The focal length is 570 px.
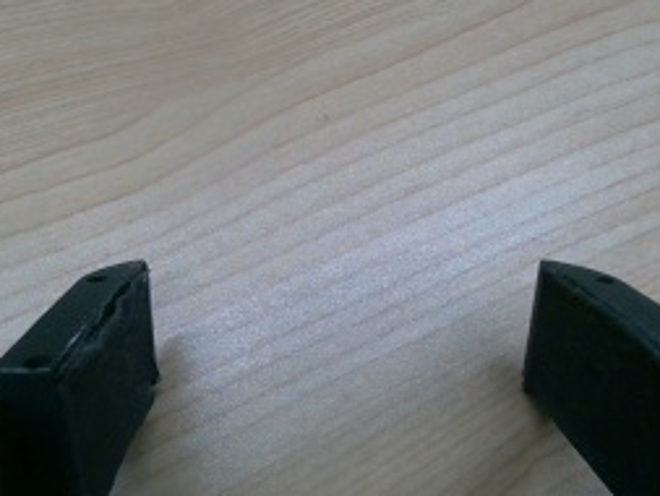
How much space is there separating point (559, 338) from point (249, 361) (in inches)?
2.12

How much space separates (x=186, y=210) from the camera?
0.402ft

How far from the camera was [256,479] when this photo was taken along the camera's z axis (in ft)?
0.312

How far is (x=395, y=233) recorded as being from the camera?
0.402 ft

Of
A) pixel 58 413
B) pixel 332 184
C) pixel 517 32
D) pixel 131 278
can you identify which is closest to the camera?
pixel 58 413

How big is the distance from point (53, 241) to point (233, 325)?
0.144 ft

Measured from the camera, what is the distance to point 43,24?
151 mm

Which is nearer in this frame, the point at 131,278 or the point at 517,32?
the point at 131,278

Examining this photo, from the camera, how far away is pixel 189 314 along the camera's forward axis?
110 mm

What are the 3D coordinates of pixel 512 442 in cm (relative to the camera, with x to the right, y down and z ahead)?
(3.2, 3.4, 10.2)

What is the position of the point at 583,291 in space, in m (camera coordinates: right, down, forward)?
(0.034, 0.006, 0.079)

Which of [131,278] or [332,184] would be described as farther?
[332,184]

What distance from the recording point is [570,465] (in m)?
0.100

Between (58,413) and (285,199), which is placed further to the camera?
(285,199)

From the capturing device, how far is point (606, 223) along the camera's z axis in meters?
0.127

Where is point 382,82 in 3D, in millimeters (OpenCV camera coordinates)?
(13, -42, 146)

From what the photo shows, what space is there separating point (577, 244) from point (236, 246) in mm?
72

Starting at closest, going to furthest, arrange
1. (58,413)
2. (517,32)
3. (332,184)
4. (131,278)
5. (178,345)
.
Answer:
(58,413)
(131,278)
(178,345)
(332,184)
(517,32)

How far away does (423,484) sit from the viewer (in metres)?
0.097

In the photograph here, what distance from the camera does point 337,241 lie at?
121mm

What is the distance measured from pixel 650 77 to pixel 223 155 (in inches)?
4.36

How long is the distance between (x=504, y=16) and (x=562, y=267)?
0.101 metres

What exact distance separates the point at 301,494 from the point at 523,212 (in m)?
0.076
